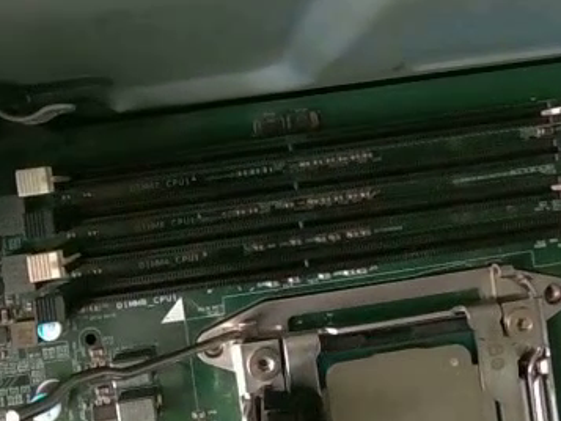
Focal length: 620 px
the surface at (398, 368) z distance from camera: 16 centimetres.
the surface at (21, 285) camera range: 16 centimetres.
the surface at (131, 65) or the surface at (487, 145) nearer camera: The surface at (131, 65).
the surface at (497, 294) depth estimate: 17 centimetres.
